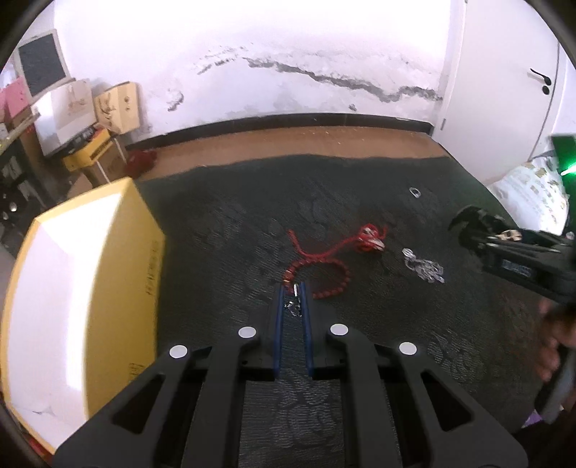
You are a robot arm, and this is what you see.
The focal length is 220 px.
<question>is the spot at pixel (126,185) more distant from the lens than the spot at pixel (133,109)
Options: Yes | No</question>
<answer>No</answer>
<question>distance camera the spot at pixel (264,190)
Options: 555 mm | 339 mm | 207 mm | 126 mm</question>
<answer>339 mm</answer>
<question>What's the distance from my viewpoint to the spot at pixel (220,283)?
Options: 241 mm | 384 mm</question>
<answer>241 mm</answer>
<question>Given 3000 mm, is the spot at pixel (170,111) nearer the camera than that?
Options: Yes | No</question>
<answer>Yes</answer>
<question>I'm wondering how far the spot at pixel (133,109) is from the spot at pixel (220,283).
Options: 2934 mm | 1495 mm</question>
<answer>1495 mm</answer>
<question>Tell which is farther away: the spot at pixel (346,261) or the spot at pixel (378,118).
Options: the spot at pixel (346,261) | the spot at pixel (378,118)</question>
<answer>the spot at pixel (378,118)</answer>
